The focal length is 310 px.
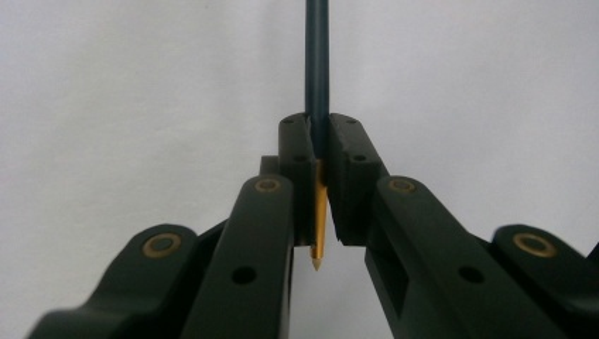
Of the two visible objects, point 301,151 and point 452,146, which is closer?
point 301,151

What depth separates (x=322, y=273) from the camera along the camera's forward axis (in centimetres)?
14.2

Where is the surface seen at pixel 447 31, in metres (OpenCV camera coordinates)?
(0.074, -0.068, 0.151)

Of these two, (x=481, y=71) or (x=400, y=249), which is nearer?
(x=400, y=249)

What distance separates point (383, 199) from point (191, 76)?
0.103m

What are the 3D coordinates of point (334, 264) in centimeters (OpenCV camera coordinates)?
(1.7, 4.5, 14.2)

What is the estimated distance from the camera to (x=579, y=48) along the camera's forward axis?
16.1cm

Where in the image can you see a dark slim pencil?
(317, 57)

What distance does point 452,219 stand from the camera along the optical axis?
2.59 inches

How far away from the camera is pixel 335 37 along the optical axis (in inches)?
5.67

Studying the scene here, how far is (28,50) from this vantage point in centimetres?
12.6

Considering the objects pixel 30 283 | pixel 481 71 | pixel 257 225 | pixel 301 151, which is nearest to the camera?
pixel 257 225

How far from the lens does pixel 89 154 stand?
0.129 meters

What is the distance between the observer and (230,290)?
0.164 feet

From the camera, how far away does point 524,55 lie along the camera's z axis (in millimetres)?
157

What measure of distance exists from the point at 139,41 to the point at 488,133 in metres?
0.171

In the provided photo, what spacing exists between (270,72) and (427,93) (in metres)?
0.077

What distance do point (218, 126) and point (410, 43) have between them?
101mm
